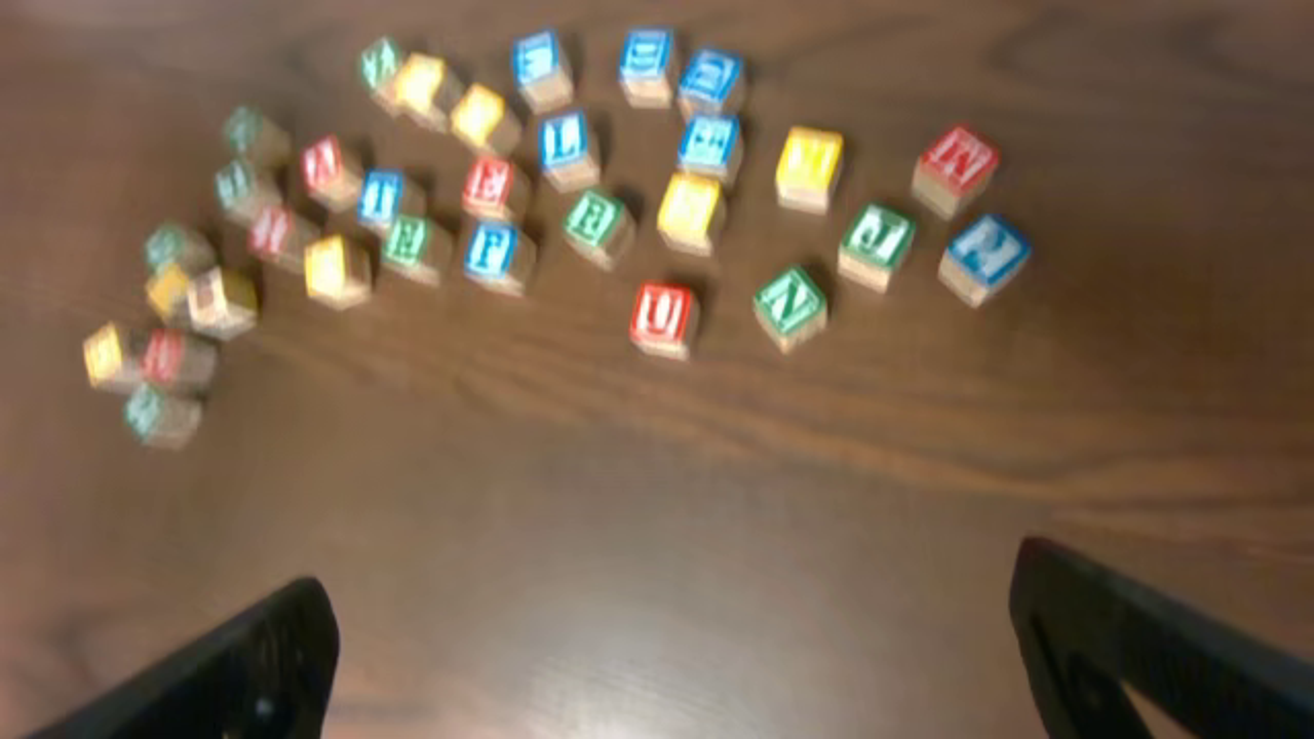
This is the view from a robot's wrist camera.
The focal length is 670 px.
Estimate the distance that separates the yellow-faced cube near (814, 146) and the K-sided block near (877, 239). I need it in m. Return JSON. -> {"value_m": 0.066}
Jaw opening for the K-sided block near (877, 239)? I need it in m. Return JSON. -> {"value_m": 0.033}
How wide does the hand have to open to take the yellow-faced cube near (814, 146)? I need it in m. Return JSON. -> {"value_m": 0.033}
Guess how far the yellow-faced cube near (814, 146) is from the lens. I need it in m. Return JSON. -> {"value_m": 0.371}
